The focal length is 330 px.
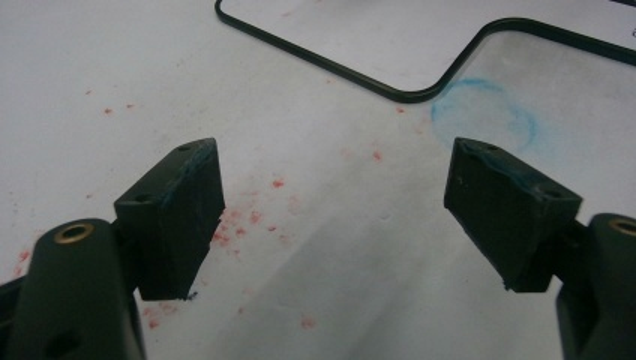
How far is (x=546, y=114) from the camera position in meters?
0.148

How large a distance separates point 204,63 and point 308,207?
0.373 feet

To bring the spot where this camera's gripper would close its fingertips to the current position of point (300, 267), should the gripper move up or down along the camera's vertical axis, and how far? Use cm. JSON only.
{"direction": "down", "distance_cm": 3.8}

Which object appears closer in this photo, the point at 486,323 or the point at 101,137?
the point at 486,323

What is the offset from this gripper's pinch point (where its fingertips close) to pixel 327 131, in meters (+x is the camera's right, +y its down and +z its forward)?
(0.000, -0.019, 0.047)

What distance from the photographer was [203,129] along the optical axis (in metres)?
0.163

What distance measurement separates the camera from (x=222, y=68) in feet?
0.608

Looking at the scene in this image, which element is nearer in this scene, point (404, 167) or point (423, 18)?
point (404, 167)

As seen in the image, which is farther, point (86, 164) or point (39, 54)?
point (39, 54)

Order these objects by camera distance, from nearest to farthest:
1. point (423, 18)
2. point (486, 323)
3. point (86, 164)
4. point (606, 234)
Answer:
point (606, 234), point (486, 323), point (86, 164), point (423, 18)

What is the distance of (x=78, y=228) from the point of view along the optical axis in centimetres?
7.4

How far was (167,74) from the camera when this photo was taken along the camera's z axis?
0.188 metres

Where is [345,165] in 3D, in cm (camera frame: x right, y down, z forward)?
(1.2, -0.6, 14.4)

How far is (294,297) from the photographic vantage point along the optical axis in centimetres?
11.8

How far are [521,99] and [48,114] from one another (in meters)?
0.249

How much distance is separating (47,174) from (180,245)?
0.127 m

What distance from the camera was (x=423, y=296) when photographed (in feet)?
0.375

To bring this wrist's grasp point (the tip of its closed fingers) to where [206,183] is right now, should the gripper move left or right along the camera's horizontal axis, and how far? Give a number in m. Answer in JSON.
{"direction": "left", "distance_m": 0.038}

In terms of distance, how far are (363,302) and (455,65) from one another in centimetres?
12.5

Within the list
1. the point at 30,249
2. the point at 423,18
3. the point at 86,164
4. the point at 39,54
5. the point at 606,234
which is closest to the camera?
the point at 606,234

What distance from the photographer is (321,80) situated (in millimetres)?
172

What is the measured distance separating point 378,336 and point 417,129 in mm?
90

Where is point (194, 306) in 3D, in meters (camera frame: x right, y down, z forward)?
(-0.046, 0.047, 0.120)

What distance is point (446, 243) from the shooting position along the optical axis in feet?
0.403

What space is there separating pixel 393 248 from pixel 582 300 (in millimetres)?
65

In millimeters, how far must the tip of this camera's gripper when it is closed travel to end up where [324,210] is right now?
32

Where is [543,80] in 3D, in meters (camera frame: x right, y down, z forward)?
(0.110, -0.049, 0.158)
